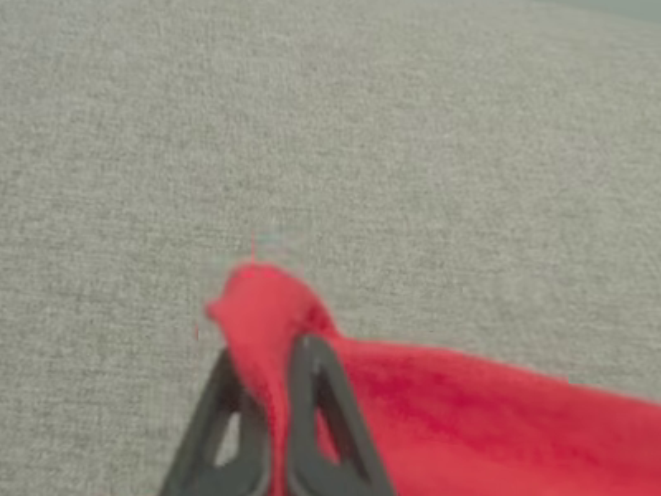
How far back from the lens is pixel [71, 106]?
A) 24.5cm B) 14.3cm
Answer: A
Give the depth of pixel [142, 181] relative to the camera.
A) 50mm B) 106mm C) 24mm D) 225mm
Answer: D
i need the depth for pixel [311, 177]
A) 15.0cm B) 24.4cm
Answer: B
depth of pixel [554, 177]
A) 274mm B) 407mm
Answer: A
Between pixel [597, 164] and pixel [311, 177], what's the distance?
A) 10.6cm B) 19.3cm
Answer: A
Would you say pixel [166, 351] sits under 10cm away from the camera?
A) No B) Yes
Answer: A
